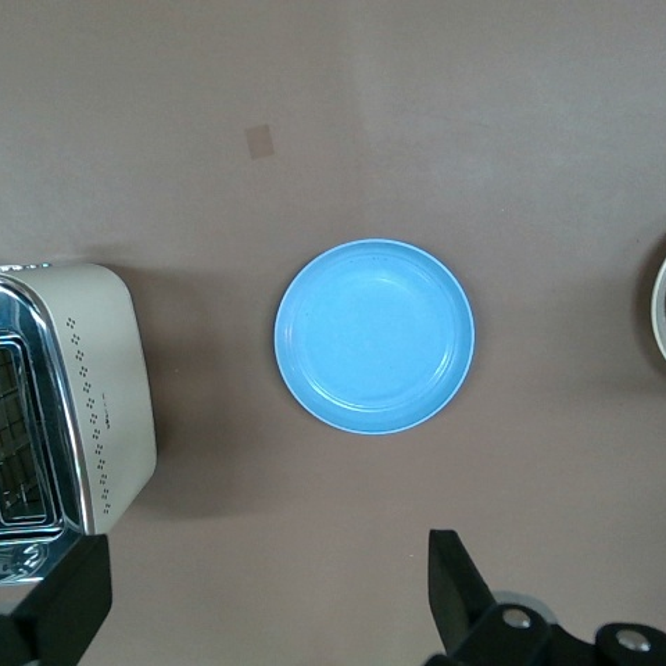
Fill the blank with left or right so the sentence is correct for the camera view: 'The gripper is not to the ___ of the toaster.'
[A] left
[B] right
Answer: [A]
To get the toaster out of the picture by the longest sideways route, do I slide it left or right?
[A] left
[B] right
Answer: [B]
